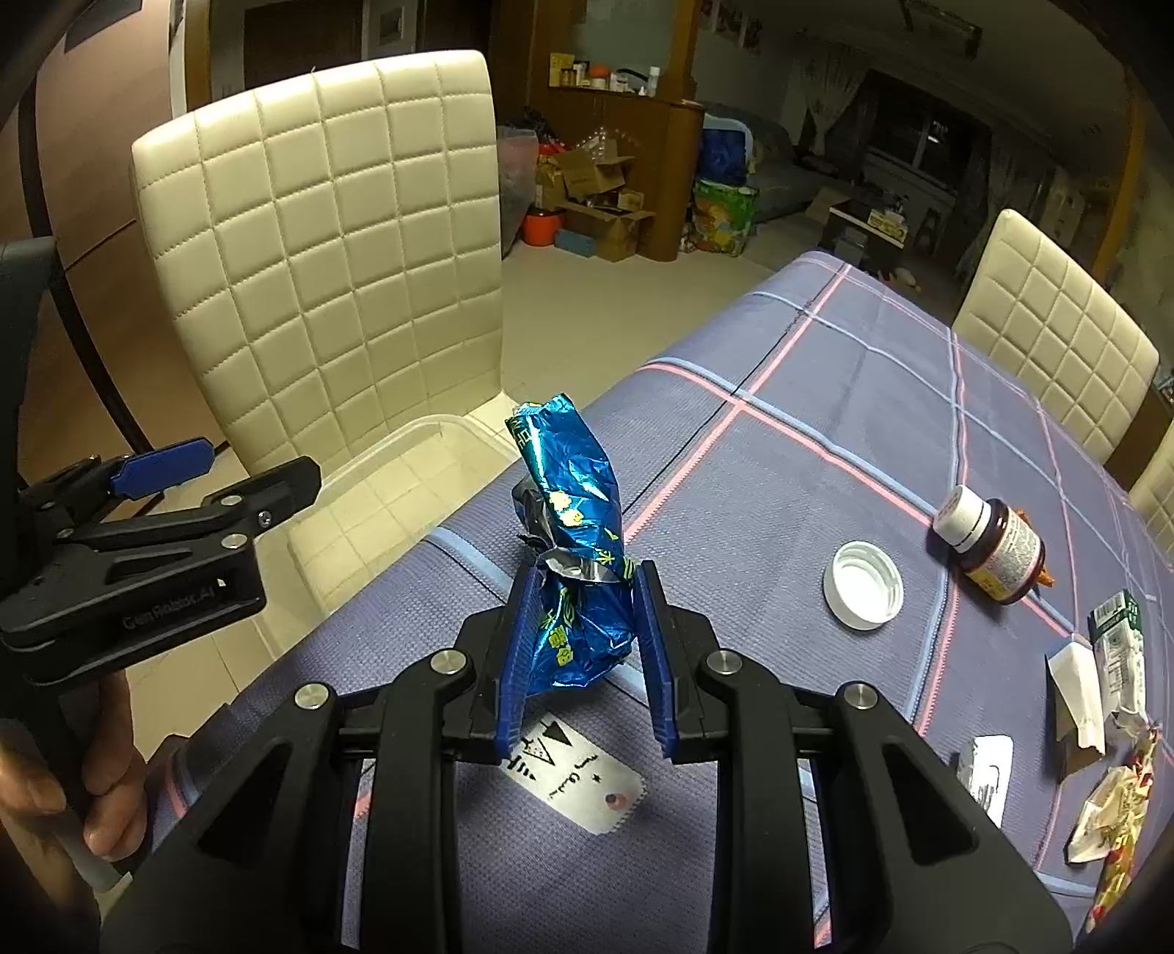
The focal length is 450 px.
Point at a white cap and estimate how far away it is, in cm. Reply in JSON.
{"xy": [862, 581], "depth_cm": 17.0}
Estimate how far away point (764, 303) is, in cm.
34.3
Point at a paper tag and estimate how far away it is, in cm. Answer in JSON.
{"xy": [560, 766], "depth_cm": 12.4}
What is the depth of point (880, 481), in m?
0.22
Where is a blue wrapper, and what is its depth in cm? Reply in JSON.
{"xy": [588, 627], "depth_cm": 11.4}
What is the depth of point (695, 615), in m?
0.09
